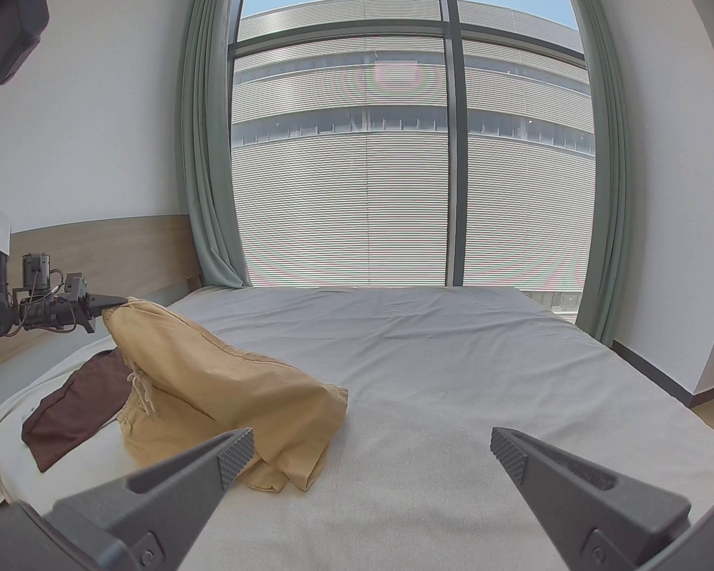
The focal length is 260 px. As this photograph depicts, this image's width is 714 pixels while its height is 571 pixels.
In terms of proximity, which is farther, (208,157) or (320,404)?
(208,157)

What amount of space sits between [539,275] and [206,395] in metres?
1.724

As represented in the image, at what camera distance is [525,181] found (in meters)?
1.271

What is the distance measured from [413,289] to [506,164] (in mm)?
922

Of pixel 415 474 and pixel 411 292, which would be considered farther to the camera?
pixel 411 292

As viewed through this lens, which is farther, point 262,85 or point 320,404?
point 262,85

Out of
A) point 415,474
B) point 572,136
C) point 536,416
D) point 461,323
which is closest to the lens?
point 415,474

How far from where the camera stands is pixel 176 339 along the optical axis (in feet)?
1.136

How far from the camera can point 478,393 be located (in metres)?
0.501

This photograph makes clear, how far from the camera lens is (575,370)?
525mm

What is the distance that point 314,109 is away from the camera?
1.385m

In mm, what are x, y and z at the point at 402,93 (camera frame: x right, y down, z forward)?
(261, -1169, 1339)

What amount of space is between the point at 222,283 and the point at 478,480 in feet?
5.174

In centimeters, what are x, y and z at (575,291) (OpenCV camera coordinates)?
(143.4, 1.7, 134.3)

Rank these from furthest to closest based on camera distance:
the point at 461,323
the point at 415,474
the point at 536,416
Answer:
the point at 461,323, the point at 536,416, the point at 415,474

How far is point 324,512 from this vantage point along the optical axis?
27.1 cm

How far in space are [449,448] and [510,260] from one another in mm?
1346

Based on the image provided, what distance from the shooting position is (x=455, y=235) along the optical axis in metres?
1.389

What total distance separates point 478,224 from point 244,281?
145.8 centimetres

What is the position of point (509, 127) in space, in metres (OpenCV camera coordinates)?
(0.873, -0.943, 1.220)

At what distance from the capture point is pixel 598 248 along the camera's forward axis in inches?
45.73

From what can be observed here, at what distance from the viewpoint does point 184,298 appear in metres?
1.292

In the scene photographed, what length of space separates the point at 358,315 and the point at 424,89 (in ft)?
4.655
